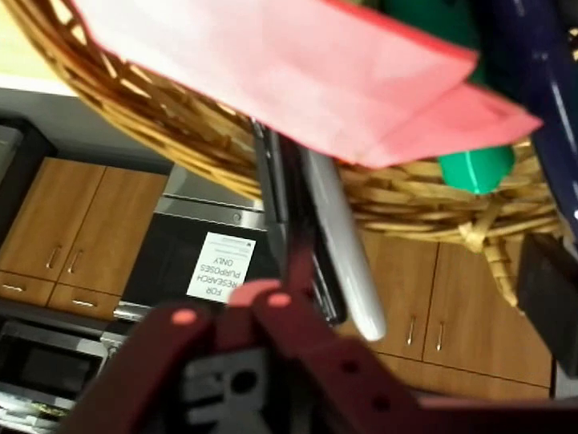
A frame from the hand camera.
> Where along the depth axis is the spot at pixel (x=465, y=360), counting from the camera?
6.9 ft
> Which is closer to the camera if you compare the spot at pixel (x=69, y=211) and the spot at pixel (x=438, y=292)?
the spot at pixel (x=438, y=292)
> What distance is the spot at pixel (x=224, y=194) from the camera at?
8.3 ft
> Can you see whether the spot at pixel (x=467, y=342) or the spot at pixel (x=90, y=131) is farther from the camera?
the spot at pixel (x=90, y=131)
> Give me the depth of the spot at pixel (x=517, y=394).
6.7 ft
